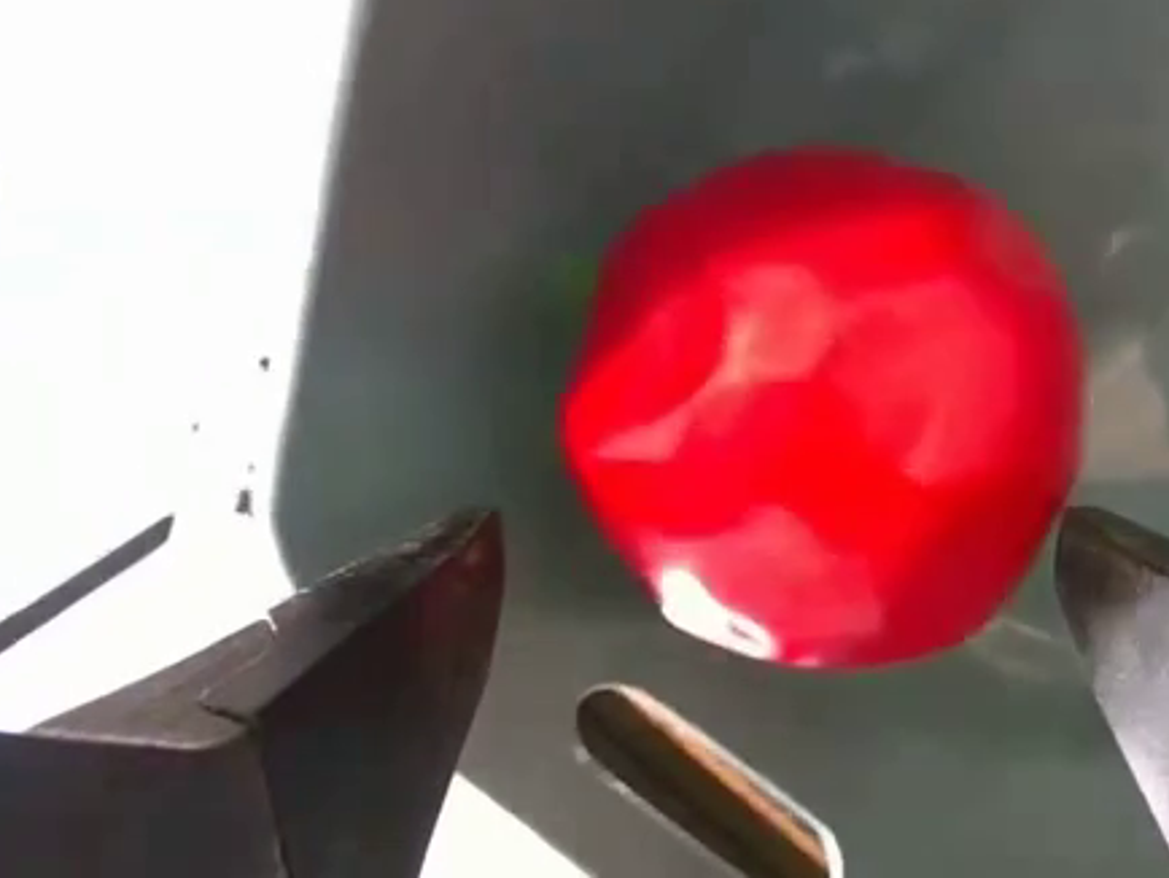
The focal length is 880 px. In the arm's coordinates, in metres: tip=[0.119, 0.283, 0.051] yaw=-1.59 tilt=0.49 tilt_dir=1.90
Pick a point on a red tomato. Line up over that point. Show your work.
Red tomato: pixel (820, 480)
Where the gripper would land: (791, 552)
Error right in the picture ~ 0.007 m
Error up in the picture ~ 0.019 m
Picture right, in the arm's axes = (cos(yaw), sin(yaw)) = (cos(-1.59), sin(-1.59)) = (-0.019, -1.000)
Picture up, in the arm's axes = (-sin(yaw), cos(yaw)) = (1.000, -0.019)
Move = error right * picture right + error up * picture up = 0.007 * (-0.019, -1.000) + 0.019 * (1.000, -0.019) = (0.019, -0.007) m
Target = tip + move = (0.119, 0.283) + (0.019, -0.007) = (0.138, 0.276) m
Length of the move = sqrt(0.019**2 + (-0.007)**2) = 0.02025 m
Lined up before the move (within 0.02 m)? 0.02025 >= 0.02, so no
